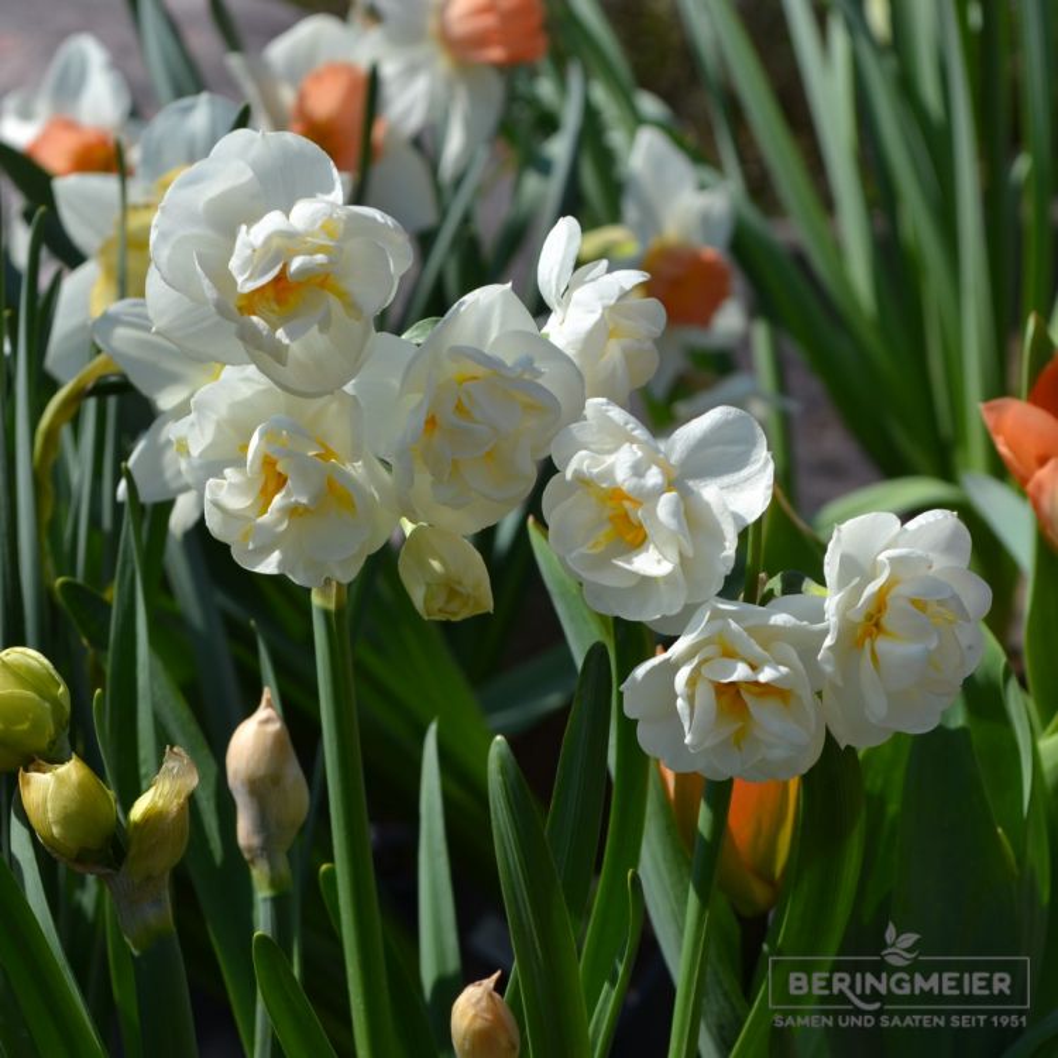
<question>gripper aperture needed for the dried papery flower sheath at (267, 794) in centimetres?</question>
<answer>1.4 cm</answer>
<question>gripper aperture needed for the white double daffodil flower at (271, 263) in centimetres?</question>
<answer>4.0 cm</answer>
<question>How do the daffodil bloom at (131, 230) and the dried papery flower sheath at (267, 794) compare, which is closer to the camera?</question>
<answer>the dried papery flower sheath</answer>
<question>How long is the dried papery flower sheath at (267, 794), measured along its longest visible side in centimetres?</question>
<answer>3.7 cm</answer>
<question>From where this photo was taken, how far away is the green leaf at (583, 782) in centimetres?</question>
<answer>40.8 cm</answer>
